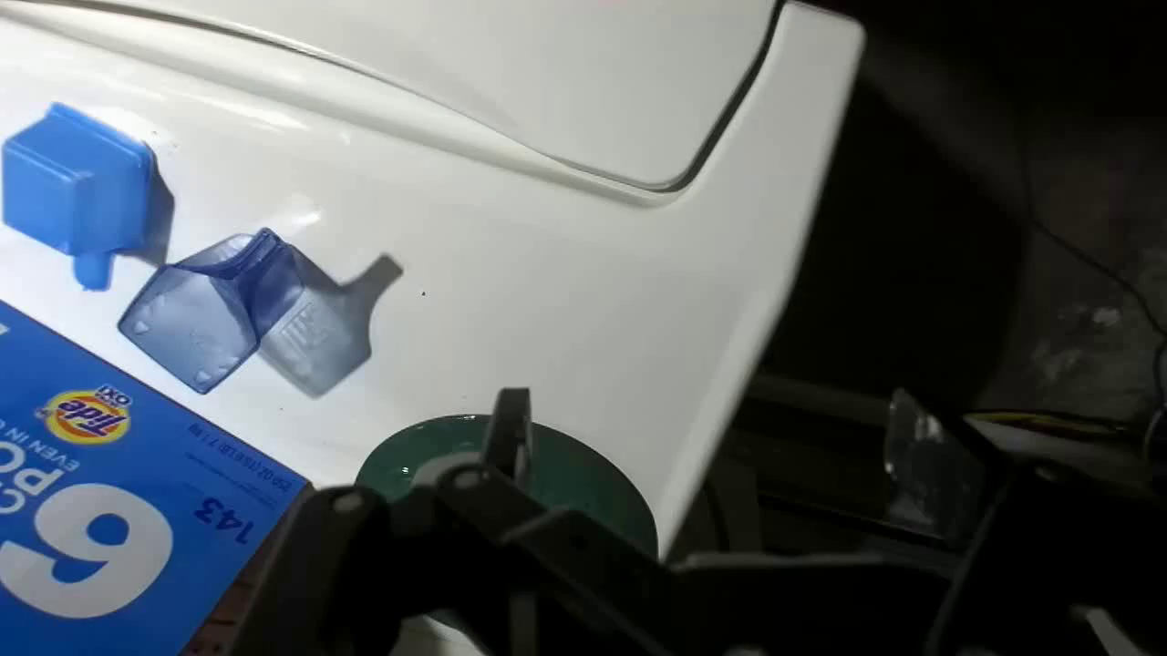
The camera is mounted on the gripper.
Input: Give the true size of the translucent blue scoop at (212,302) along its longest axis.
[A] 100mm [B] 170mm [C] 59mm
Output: A
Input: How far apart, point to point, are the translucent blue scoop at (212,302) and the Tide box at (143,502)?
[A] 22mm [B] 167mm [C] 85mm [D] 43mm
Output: B
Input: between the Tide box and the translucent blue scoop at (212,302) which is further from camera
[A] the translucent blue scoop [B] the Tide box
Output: B
